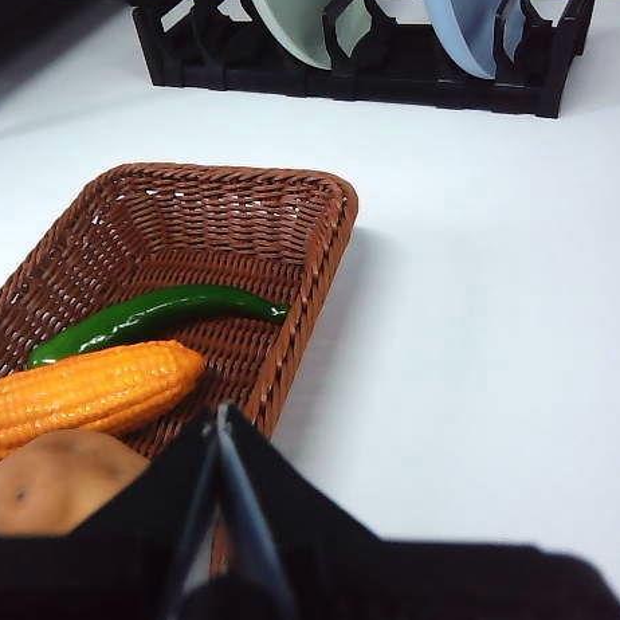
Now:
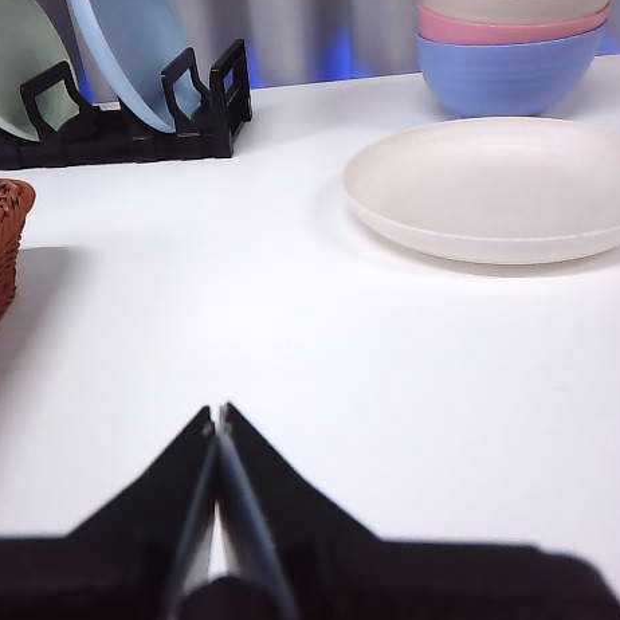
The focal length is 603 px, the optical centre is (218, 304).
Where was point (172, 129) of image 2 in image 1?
[490, 76]
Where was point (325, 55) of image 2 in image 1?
out of view
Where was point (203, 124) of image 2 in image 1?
[527, 70]
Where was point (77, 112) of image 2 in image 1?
[369, 25]
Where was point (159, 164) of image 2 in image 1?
[464, 112]
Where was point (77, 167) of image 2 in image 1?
[366, 102]
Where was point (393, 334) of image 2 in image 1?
out of view
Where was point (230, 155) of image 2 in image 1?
[555, 113]
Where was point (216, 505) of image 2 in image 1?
on the gripper
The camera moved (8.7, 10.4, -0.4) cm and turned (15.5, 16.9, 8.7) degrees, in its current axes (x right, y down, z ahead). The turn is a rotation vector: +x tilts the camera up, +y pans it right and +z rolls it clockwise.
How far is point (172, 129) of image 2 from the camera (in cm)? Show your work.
Same point in image 1: (490, 76)
Lens distortion: small
Corrected for the turn = (490, 76) rotated by (-15.5, -16.9, -8.7) degrees = (265, 239)
Parallax in y = 239 - 129 = 110 px
Pixels from centre = 239 - 304 = -65 px
Depth = (focal length * move down - pixels from centre * move ahead) / parallax = (603 * 10.4 - (-65) * (-0.4)) / 110 = (6271.2 - 26) / 110 = 6245.2 / 110 = 56.8 cm
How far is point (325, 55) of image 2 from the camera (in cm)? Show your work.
Same point in image 1: out of view, so can't triangulate
Depth by eye: about 73.3 cm
